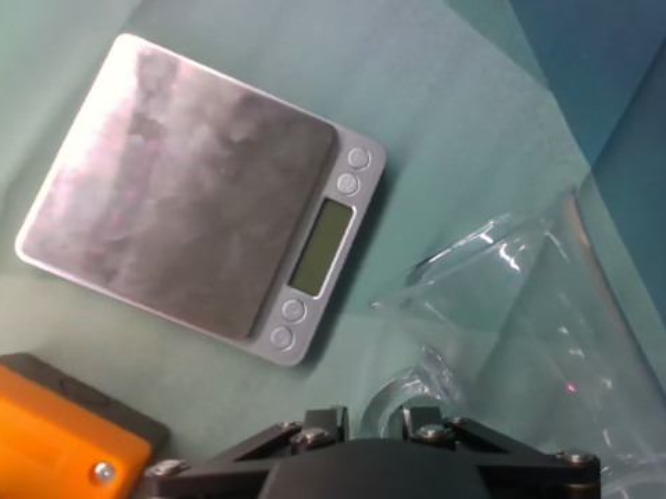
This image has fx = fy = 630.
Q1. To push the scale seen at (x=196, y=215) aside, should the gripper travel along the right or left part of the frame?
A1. left

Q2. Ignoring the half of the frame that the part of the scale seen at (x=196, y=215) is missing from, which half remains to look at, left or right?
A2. left

